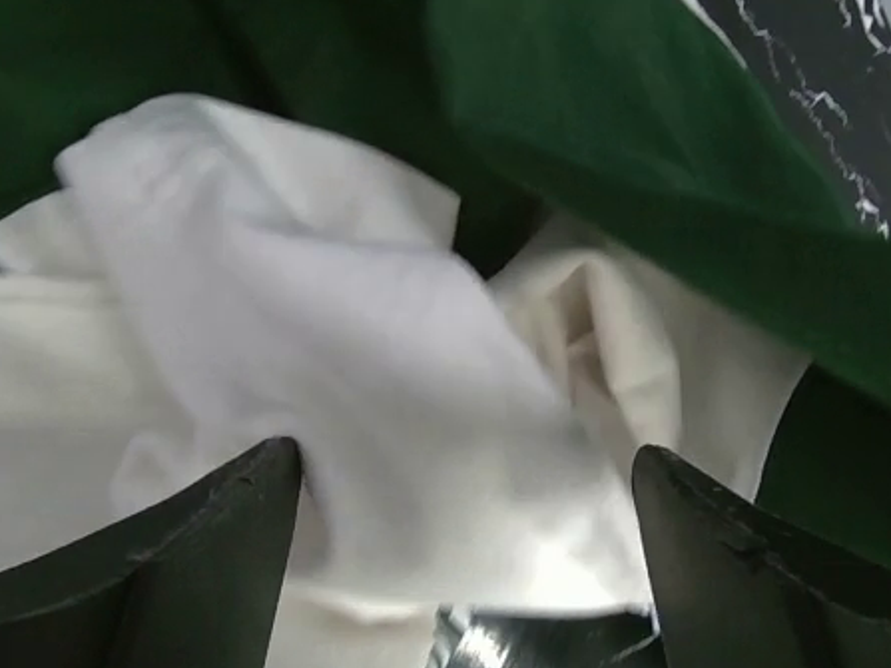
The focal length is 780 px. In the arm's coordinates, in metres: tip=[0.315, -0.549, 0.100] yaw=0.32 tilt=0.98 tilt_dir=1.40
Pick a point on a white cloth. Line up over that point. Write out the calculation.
White cloth: at (258, 280)
Going straight down, the gripper lands at: (437, 455)
Gap right in the picture ≈ -0.029 m
Gap up in the picture ≈ 0.035 m
Picture right, in the arm's axes = (cos(yaw), sin(yaw)) = (cos(0.32), sin(0.32)) = (0.949, 0.315)
Picture up, in the arm's axes = (-sin(yaw), cos(yaw)) = (-0.315, 0.949)
Move = gap right * picture right + gap up * picture up = -0.029 * (0.949, 0.315) + 0.035 * (-0.315, 0.949) = (-0.039, 0.024) m
Goal = tip + move = (0.315, -0.549) + (-0.039, 0.024) = (0.276, -0.525) m
Length of the move = sqrt((-0.039)^2 + 0.024^2) = 0.046 m
Lined up already (within 0.02 m)? 0.046 >= 0.02, so no
